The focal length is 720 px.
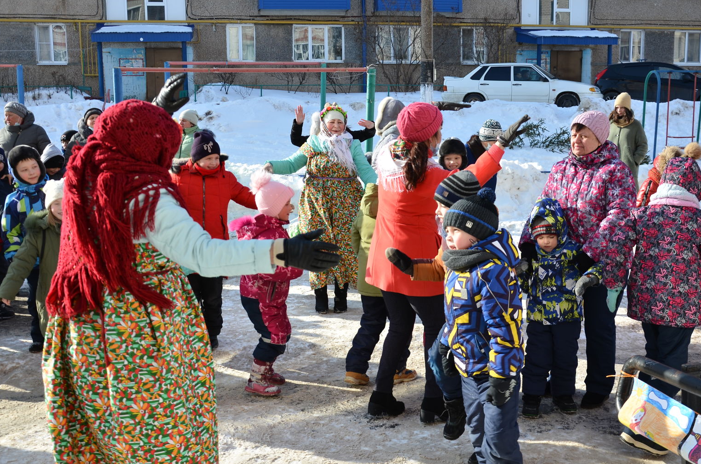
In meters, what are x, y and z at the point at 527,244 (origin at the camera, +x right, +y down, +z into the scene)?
(1.00, 0.07, 4.06)

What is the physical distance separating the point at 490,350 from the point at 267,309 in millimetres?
1790

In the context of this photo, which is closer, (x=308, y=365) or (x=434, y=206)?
(x=434, y=206)

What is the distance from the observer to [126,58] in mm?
25199

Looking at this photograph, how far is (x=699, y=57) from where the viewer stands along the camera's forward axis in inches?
1115

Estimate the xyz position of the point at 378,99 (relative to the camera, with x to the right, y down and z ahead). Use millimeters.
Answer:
(945, -4483, 24269)

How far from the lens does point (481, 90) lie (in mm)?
20116

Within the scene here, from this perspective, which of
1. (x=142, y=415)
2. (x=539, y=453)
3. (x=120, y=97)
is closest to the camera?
(x=142, y=415)

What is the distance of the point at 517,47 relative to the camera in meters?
26.9

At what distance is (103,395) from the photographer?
2378mm

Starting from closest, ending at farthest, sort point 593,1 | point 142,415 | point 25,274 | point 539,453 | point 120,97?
point 142,415, point 539,453, point 25,274, point 120,97, point 593,1

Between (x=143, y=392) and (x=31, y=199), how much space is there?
3.46 metres

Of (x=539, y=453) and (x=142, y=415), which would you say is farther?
(x=539, y=453)

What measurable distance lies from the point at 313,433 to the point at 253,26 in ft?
77.3

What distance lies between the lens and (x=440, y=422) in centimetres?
409

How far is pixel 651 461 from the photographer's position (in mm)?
3605

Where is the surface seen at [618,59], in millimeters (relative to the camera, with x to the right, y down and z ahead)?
(10489, -6757, 27770)

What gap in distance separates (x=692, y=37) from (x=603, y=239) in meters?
28.4

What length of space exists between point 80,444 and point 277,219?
2.21 meters

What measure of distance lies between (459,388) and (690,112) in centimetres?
1507

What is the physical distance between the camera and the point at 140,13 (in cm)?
2523

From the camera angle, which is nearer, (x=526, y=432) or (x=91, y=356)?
(x=91, y=356)

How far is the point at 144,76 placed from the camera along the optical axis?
2391cm
